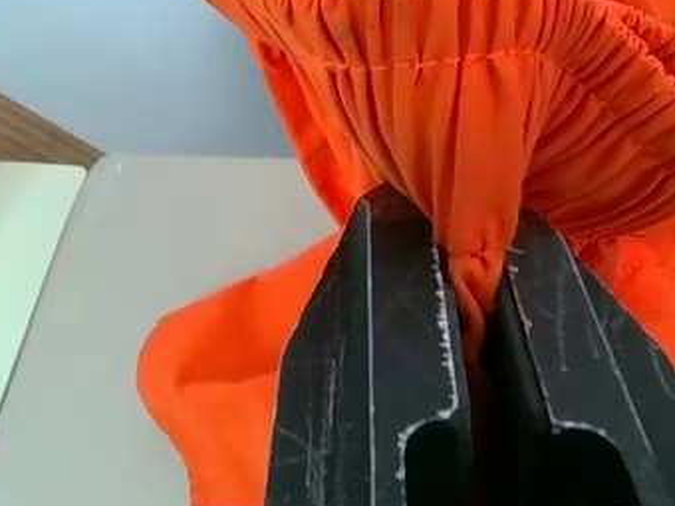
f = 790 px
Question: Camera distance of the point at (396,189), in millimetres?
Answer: 75 millimetres

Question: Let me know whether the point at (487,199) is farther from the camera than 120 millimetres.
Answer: no

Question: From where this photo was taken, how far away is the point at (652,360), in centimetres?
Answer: 6.2 centimetres

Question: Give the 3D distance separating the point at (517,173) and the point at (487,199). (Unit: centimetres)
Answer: 0.3 centimetres

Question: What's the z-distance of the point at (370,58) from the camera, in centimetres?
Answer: 6.6 centimetres

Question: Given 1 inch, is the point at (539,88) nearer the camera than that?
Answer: no

